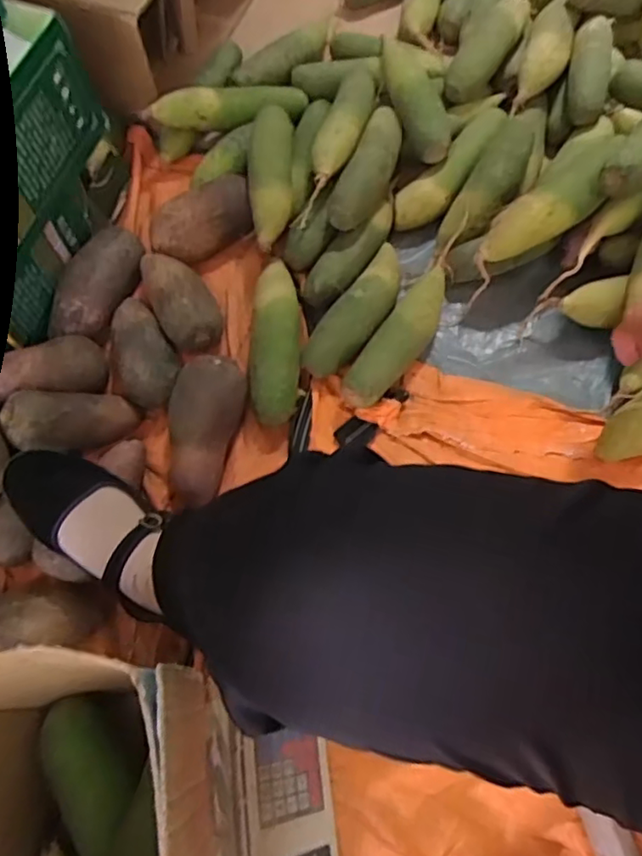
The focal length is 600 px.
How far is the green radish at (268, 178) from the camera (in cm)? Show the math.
Edge pixels: (270, 104), (267, 252)
Real span ≈ 18.6 cm
Span in the image = √((270 − 267)² + (252 − 104)²) = 148 px
Distance from the camera = focal length × real span / span in the image = 600 × 18.6 / 148 = 75.4 cm
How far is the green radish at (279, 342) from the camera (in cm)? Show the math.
Edge pixels: (279, 259), (269, 427)
Real span ≈ 19.9 cm
Span in the image = √((279 − 269)² + (427 − 259)²) = 168 px
Distance from the camera = focal length × real span / span in the image = 600 × 19.9 / 168 = 71.1 cm
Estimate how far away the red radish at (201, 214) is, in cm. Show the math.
Edge pixels: (152, 250), (248, 196)
Real span ≈ 14.0 cm
Span in the image = √((248 − 152)² + (250 − 196)²) = 110 px
Distance from the camera = focal length × real span / span in the image = 600 × 14.0 / 110 = 76.4 cm
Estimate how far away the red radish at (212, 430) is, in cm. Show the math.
Edge pixels: (227, 358), (179, 504)
Real span ≈ 16.8 cm
Span in the image = √((227 − 179)² + (504 − 358)²) = 154 px
Distance from the camera = focal length × real span / span in the image = 600 × 16.8 / 154 = 65.5 cm
